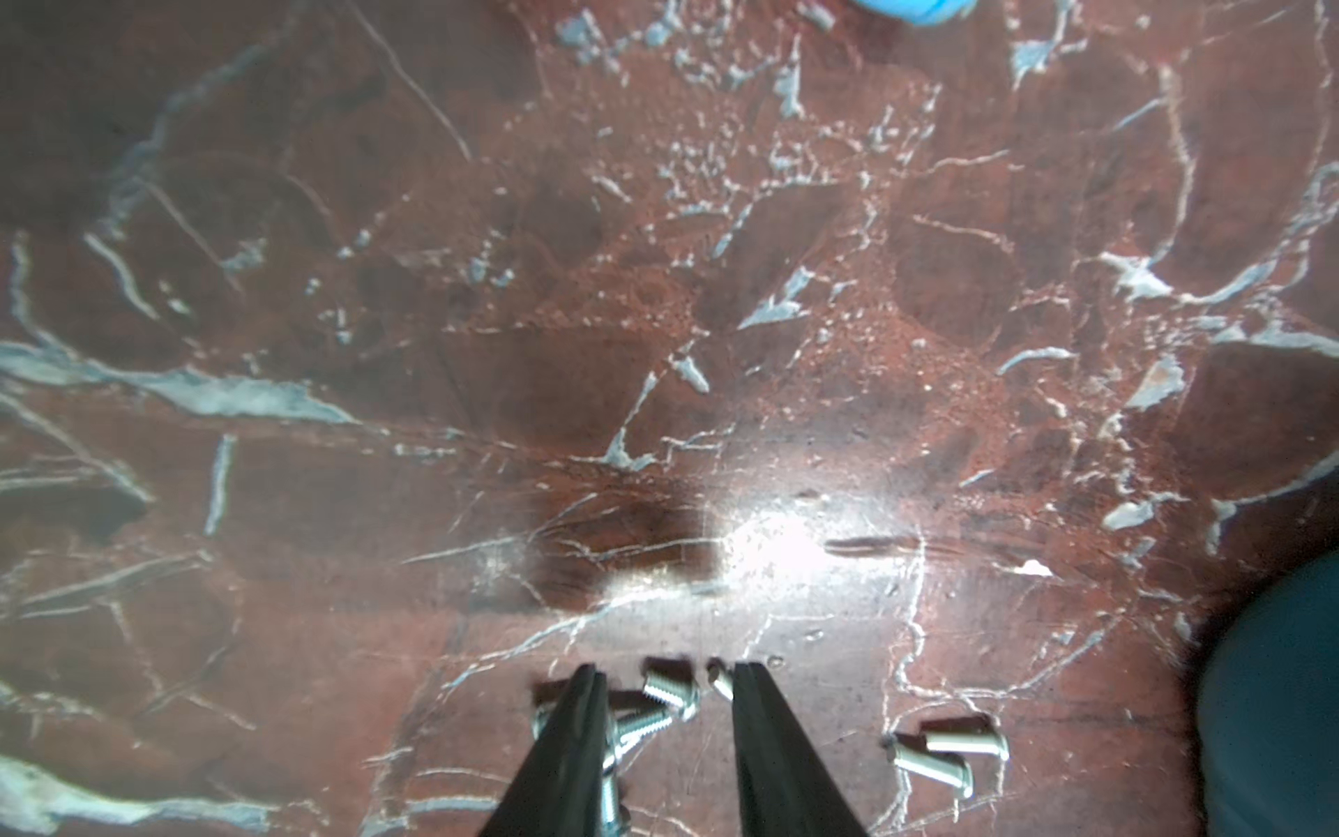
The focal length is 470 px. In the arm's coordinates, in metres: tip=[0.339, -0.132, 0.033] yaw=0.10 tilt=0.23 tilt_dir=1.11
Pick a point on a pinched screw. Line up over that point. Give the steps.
Pinched screw: at (667, 690)
Spot straight below the gripper: (660, 621)
Offset right in the picture: about 0.002 m
Offset up in the picture: about -0.019 m
Picture right, in the arm's axes = (cos(yaw), sin(yaw)) = (cos(0.10), sin(0.10)) = (0.995, 0.100)
Picture up, in the arm's axes = (-sin(yaw), cos(yaw)) = (-0.100, 0.995)
Move = offset right * picture right + offset up * picture up = 0.002 * (0.995, 0.100) + (-0.019) * (-0.100, 0.995) = (0.004, -0.019) m
Target = tip + move = (0.339, -0.132) + (0.004, -0.019) = (0.343, -0.151) m
Distance to move = sqrt(0.004^2 + (-0.019)^2) = 0.019 m
Lined up already (within 0.02 m)? 0.019 < 0.02, so yes
